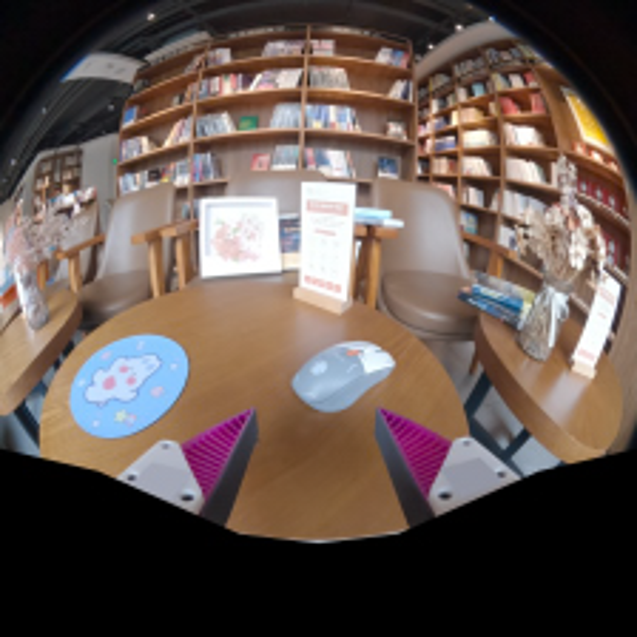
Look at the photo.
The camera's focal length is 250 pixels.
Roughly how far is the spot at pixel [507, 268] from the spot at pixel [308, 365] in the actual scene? 251.6 cm.
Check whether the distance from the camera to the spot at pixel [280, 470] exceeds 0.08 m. Yes.
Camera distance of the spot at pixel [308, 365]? 27.0 cm.
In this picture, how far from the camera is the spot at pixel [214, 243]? 77.6 cm.
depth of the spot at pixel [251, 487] 16.4 cm.
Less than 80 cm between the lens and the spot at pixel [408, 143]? No.
